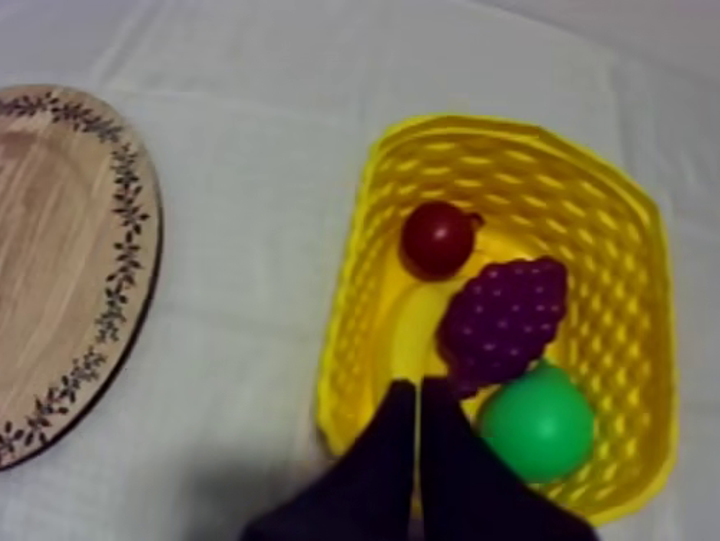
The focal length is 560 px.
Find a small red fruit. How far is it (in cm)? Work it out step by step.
Position in the image: (436, 238)
Opposite edges: (423, 280), (449, 204)
Apparent size = sqrt((449 - 423)**2 + (280 - 204)**2) = 80 px
Actual size ~ 5.1 cm
Distance = focal length * actual size / apparent size = 560 * 5.1 / 80 = 35.7 cm
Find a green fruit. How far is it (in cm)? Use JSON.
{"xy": [538, 422], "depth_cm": 28.4}
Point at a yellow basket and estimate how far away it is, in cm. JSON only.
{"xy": [516, 137], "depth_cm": 31.5}
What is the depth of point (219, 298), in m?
0.329
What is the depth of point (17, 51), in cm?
36.5
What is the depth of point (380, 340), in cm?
33.3
